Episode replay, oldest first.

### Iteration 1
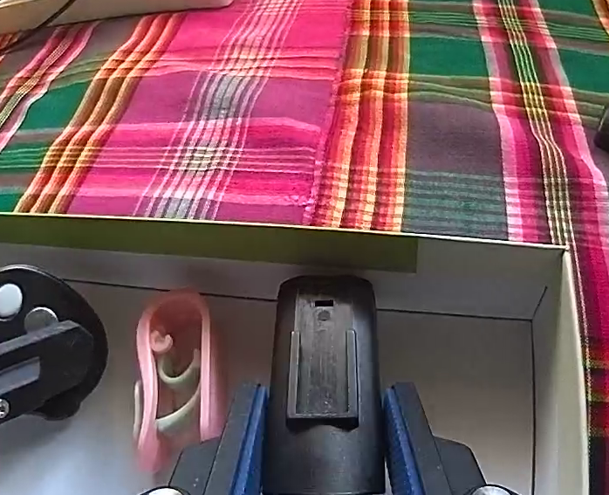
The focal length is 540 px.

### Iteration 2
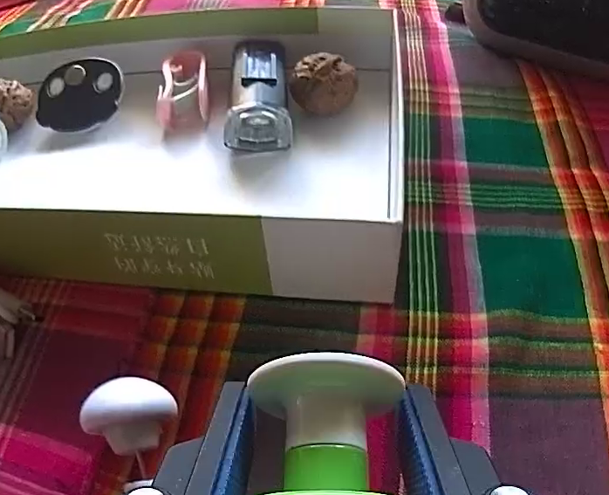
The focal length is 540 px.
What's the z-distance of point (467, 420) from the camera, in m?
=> It's roughly 0.139 meters from the lens.
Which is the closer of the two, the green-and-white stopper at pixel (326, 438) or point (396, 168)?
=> The green-and-white stopper at pixel (326, 438) is nearer.
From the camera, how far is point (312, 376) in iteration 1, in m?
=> The camera is 0.115 meters from point (312, 376) in iteration 1.
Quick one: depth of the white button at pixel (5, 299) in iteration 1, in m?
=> The white button at pixel (5, 299) in iteration 1 sits about 0.142 meters away.
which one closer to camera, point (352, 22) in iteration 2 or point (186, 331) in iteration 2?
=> Point (186, 331) in iteration 2 is closer to the camera.
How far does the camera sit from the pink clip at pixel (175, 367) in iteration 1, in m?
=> The pink clip at pixel (175, 367) in iteration 1 sits about 0.139 meters away.
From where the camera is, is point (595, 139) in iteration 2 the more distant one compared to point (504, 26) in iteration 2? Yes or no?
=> no
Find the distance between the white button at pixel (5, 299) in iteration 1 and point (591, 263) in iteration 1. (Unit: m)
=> My estimate is 0.185 meters.
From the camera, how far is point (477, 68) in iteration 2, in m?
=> Around 0.267 meters.
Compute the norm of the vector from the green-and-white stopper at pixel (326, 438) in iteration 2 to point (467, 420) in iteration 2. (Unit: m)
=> Estimated: 0.057 meters.
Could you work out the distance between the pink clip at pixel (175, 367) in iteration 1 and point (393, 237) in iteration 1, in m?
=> Straight line: 0.067 meters.
